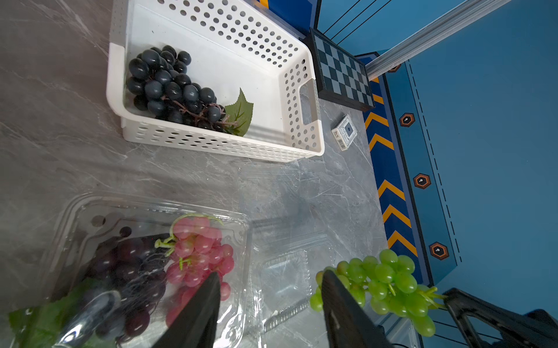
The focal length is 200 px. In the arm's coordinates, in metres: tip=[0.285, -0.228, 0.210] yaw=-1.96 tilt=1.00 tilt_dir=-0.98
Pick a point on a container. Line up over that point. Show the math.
Container: pixel (101, 220)
Going straight down, the gripper lands at: (186, 260)
Error right in the picture ≈ -0.069 m
Error up in the picture ≈ 0.031 m
Picture right, in the arm's axes = (cos(yaw), sin(yaw)) = (cos(-1.96), sin(-1.96)) = (-0.379, -0.925)
Picture up, in the arm's axes = (-sin(yaw), cos(yaw)) = (0.925, -0.379)
Move = error right * picture right + error up * picture up = -0.069 * (-0.379, -0.925) + 0.031 * (0.925, -0.379) = (0.055, 0.052) m
Goal = tip + move = (0.285, -0.228) + (0.055, 0.052) = (0.340, -0.176) m
Distance to move = sqrt(0.055^2 + 0.052^2) = 0.076 m
Lined up before the move (within 0.02 m)? 0.076 >= 0.02, so no
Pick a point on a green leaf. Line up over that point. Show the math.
Green leaf: pixel (239, 111)
Going straight down, the gripper lands at: (186, 260)
Error right in the picture ≈ 0.059 m
Error up in the picture ≈ 0.188 m
Picture right, in the arm's axes = (cos(yaw), sin(yaw)) = (cos(-1.96), sin(-1.96)) = (-0.379, -0.925)
Picture up, in the arm's axes = (-sin(yaw), cos(yaw)) = (0.925, -0.379)
Move = error right * picture right + error up * picture up = 0.059 * (-0.379, -0.925) + 0.188 * (0.925, -0.379) = (0.152, -0.126) m
Goal = tip + move = (0.285, -0.228) + (0.152, -0.126) = (0.437, -0.354) m
Distance to move = sqrt(0.152^2 + (-0.126)^2) = 0.197 m
Lined up before the move (within 0.02 m)? 0.197 >= 0.02, so no
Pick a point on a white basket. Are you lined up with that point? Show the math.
White basket: pixel (231, 39)
Going straight down, the gripper lands at: (186, 260)
Error right in the picture ≈ 0.046 m
Error up in the picture ≈ 0.327 m
Picture right, in the arm's axes = (cos(yaw), sin(yaw)) = (cos(-1.96), sin(-1.96)) = (-0.379, -0.925)
Picture up, in the arm's axes = (-sin(yaw), cos(yaw)) = (0.925, -0.379)
Move = error right * picture right + error up * picture up = 0.046 * (-0.379, -0.925) + 0.327 * (0.925, -0.379) = (0.285, -0.166) m
Goal = tip + move = (0.285, -0.228) + (0.285, -0.166) = (0.570, -0.394) m
Distance to move = sqrt(0.285^2 + (-0.166)^2) = 0.330 m
Lined up (within 0.02 m)? 0.330 >= 0.02, so no
